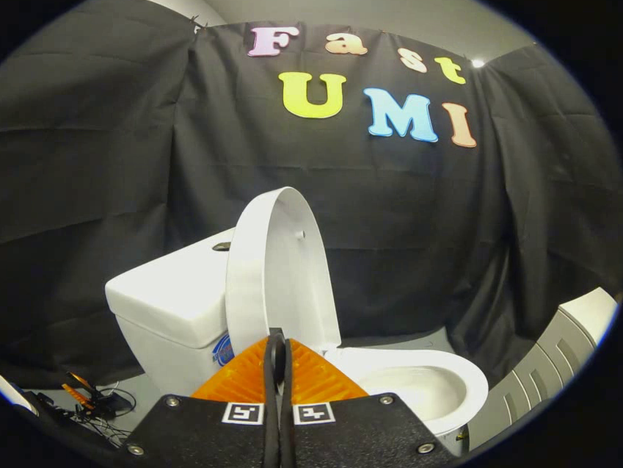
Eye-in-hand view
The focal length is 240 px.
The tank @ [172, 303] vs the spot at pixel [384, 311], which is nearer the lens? The tank @ [172, 303].
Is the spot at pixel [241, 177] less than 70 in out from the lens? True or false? True.
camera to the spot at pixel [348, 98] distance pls Around 101 cm.
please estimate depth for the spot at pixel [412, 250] Around 106 cm.
